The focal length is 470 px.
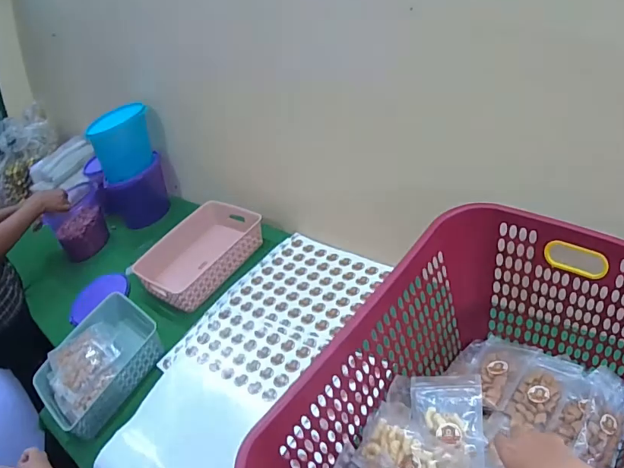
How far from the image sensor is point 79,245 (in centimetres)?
146.5

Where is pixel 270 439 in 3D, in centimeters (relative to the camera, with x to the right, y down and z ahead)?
(-5.7, 21.8, 47.9)

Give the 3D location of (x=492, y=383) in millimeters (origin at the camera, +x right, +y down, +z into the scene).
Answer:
(275, 233, 655)

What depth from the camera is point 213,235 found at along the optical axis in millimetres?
1348

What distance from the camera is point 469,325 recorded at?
78.4cm

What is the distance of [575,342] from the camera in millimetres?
675

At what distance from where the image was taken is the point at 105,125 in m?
1.385

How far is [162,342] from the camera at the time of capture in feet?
3.419

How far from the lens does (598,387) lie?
59.1 cm

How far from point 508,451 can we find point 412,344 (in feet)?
0.954

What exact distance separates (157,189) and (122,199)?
0.131m

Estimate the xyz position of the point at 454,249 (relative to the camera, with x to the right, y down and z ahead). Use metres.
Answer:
(0.223, 0.023, 0.710)

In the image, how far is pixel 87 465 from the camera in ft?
2.721

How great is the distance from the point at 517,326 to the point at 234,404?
0.568 meters

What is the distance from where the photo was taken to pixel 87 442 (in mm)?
870
